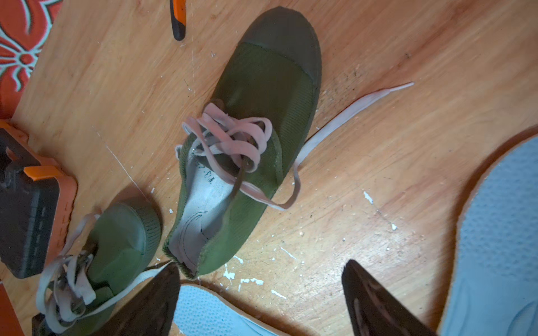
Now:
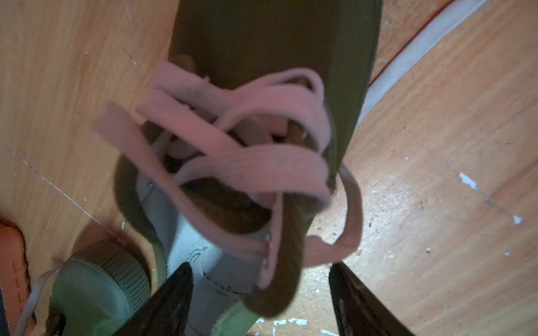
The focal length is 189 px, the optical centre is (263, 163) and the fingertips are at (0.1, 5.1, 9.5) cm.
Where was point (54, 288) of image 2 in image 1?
[96, 223]
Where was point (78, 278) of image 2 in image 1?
[118, 216]
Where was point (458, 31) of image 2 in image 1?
[366, 111]
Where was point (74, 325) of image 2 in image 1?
[105, 250]
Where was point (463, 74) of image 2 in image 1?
[367, 135]
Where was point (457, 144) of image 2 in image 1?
[363, 174]
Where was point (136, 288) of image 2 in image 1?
[154, 233]
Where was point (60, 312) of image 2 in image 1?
[95, 242]
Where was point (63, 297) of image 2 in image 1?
[102, 230]
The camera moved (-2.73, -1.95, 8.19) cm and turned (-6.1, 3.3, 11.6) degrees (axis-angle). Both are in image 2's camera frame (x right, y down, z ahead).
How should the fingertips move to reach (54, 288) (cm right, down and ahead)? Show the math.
Same point in image 1: (96, 223)
Lens distortion: small
Corrected for the turn = (96, 223) rotated by (6.1, -3.3, -11.6) degrees = (97, 238)
Disparity in y = 238 - 288 = -50 px
Pixels from centre = 238 - 163 = 75 px
Depth = (focal length * move down - pixels from centre * move ahead) / disparity = (189 * (-1.95) - 75 * 8.19) / (-50) = (-368.55 - 614.25) / (-50) = -982.8 / (-50) = 19.7 cm
Right of the camera ~ -21.8 cm
Down from the camera ~ 12.2 cm
From the fingertips = (right, down, depth) - fingertips = (-21.8, 12.2, 19.7) - (0.1, 5.1, 9.5) = (-21.9, 7.1, 10.2) cm
If I closed now, would that point be between the fingertips? no
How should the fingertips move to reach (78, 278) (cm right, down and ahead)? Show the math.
Same point in image 1: (118, 216)
Lens distortion: small
Corrected for the turn = (118, 216) rotated by (6.1, -3.3, -11.6) degrees = (117, 226)
Disparity in y = 226 - 278 = -52 px
Pixels from centre = 226 - 163 = 63 px
Depth = (focal length * move down - pixels from centre * move ahead) / disparity = (189 * (-1.95) - 63 * 8.19) / (-52) = (-368.55 - 515.97) / (-52) = -884.52 / (-52) = 17.0 cm
Right of the camera ~ -16.7 cm
Down from the camera ~ 9.7 cm
From the fingertips = (right, down, depth) - fingertips = (-16.7, 9.7, 17.0) - (0.1, 5.1, 9.5) = (-16.8, 4.6, 7.5) cm
If I closed now, would that point be between the fingertips? no
